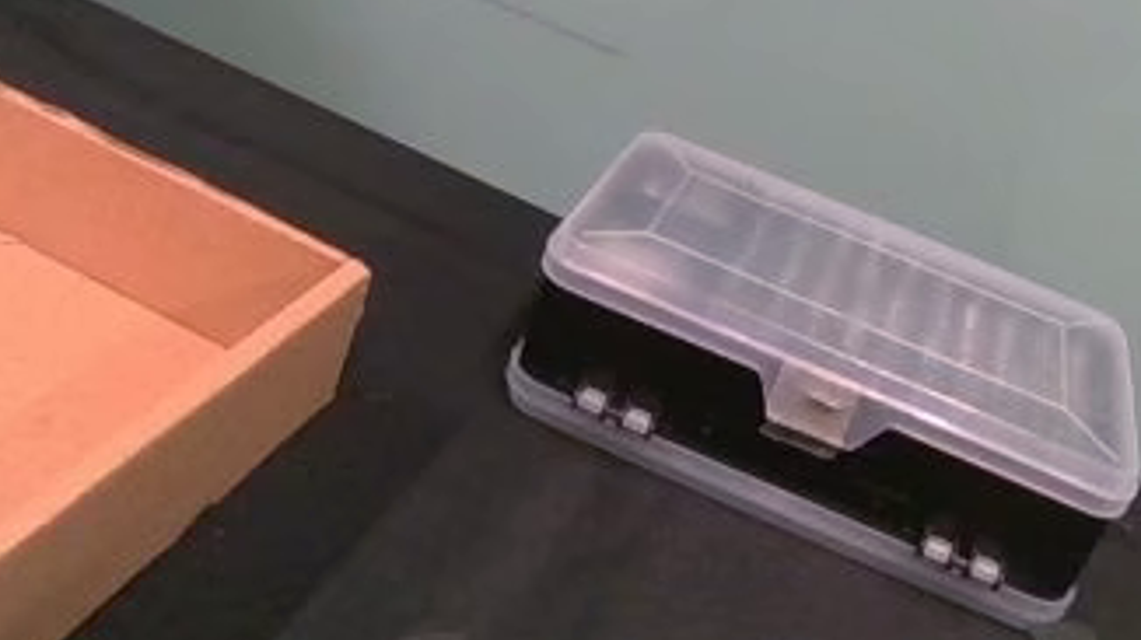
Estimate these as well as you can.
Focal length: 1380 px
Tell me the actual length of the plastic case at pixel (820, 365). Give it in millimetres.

around 149 millimetres

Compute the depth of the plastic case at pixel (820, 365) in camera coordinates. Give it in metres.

around 0.330 metres

